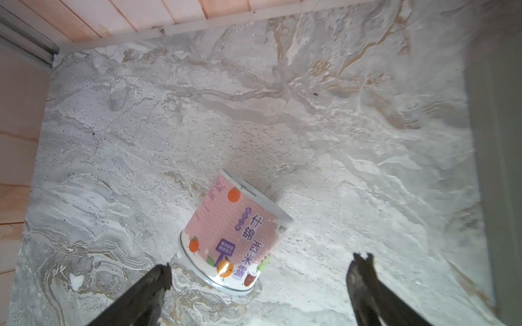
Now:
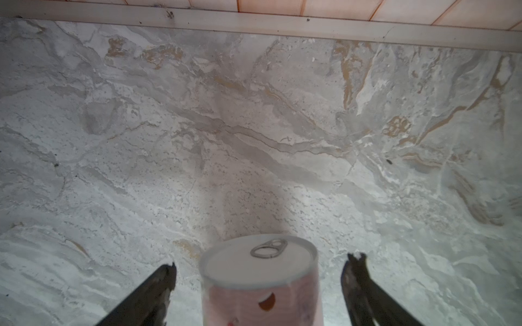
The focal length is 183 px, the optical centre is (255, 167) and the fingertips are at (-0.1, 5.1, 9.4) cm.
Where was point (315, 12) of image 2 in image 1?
[259, 6]
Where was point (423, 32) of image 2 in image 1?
out of view
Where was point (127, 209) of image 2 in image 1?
[135, 155]
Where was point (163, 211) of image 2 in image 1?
[156, 154]
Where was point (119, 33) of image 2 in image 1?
[130, 46]
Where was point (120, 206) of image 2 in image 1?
[130, 154]
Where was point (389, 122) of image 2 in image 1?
[313, 66]
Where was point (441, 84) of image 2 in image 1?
[352, 30]
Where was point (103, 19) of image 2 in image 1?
[120, 41]
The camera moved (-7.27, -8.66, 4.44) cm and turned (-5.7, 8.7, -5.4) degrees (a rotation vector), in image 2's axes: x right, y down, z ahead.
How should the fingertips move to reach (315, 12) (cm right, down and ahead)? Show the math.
Same point in image 1: (259, 6)
Lens distortion: small
Corrected for the turn = (259, 6) rotated by (5.7, -8.7, 5.4) degrees = (248, -30)
Parallax in x = 248 - 315 = -67 px
Pixels from centre = 248 - 255 = -7 px
Depth = (focal length * move right - pixels from centre * move ahead) / parallax = (183 * (-7.27) - (-7) * 4.44) / (-67) = (-1330.41 - (-31.08)) / (-67) = -1299.33 / (-67) = 19.4 cm
Right of the camera ≈ 6.3 cm
Down from the camera ≈ -15.4 cm
Offset = (right, down, depth) - fingertips = (6.3, -15.4, 19.4) - (-0.1, 5.1, 9.4) = (6.4, -20.5, 10.0) cm
Between the fingers? no
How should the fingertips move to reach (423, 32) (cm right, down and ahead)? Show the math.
Same point in image 1: out of view, so can't triangulate
Estimated depth ≈ 17.6 cm
Right of the camera ≈ 16.1 cm
Down from the camera ≈ -12.2 cm
Offset = (right, down, depth) - fingertips = (16.1, -12.2, 17.6) - (-0.1, 5.1, 9.4) = (16.2, -17.3, 8.2) cm
Between the fingers? no
